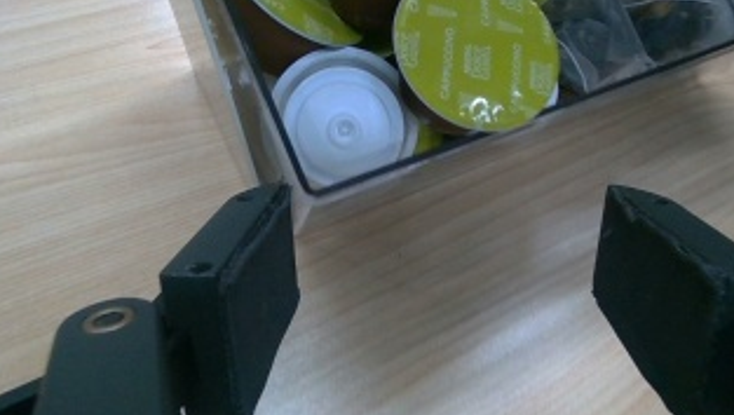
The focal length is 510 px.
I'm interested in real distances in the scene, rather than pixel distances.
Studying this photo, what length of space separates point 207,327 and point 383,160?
91 mm

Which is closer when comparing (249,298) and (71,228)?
(249,298)

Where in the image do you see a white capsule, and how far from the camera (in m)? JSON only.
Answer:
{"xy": [343, 125], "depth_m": 0.155}

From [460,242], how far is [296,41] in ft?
0.34

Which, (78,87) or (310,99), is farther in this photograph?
(78,87)

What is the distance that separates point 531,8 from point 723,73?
20.8 cm

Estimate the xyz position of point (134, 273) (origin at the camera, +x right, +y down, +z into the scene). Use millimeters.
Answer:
(-92, 26, 211)

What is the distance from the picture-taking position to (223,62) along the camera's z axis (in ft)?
0.52

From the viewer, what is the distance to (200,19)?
159 mm

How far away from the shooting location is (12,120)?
26.1 cm

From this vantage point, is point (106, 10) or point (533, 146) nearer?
point (533, 146)

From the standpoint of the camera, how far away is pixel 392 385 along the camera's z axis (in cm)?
18.1

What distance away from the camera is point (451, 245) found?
21.7 centimetres

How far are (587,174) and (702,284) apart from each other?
182 mm

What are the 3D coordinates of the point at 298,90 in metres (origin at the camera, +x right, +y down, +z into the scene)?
(-0.020, -0.035, 0.157)

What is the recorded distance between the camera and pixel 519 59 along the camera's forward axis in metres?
0.15

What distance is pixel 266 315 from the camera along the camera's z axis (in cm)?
9.2

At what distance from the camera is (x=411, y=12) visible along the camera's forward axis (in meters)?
0.15
